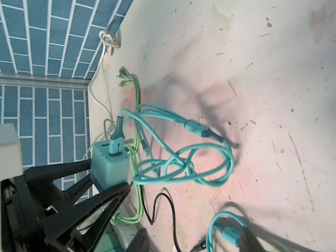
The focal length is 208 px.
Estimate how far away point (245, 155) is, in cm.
18.3
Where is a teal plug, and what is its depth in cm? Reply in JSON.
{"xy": [110, 164], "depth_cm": 20.5}
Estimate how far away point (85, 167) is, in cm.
23.4
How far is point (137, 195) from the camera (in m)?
0.362
